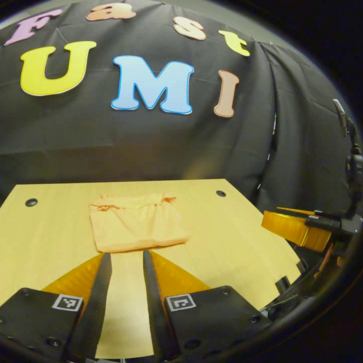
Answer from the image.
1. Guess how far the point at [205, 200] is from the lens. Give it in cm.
74.9 cm
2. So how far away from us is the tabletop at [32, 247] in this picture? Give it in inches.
10.7 in
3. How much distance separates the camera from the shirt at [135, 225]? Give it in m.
0.499 m
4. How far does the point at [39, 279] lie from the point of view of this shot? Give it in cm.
20.2 cm
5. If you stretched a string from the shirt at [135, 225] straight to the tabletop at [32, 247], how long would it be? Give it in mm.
347 mm
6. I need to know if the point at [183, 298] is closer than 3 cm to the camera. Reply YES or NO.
NO
